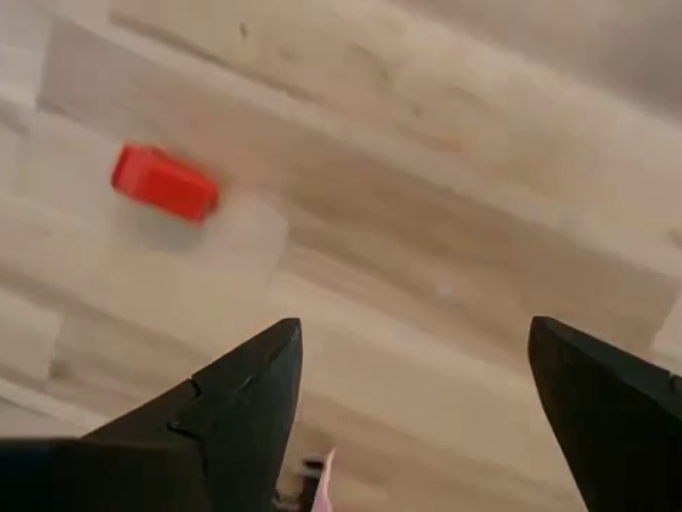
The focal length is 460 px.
In which direction and by how much should the end effector translate sideways to align with the small red stapler @ (165, 182)?
9.5 cm to the left
How much further along its pointing direction must the tool tip go to reach the level of the small red stapler @ (165, 182)?
8.4 cm
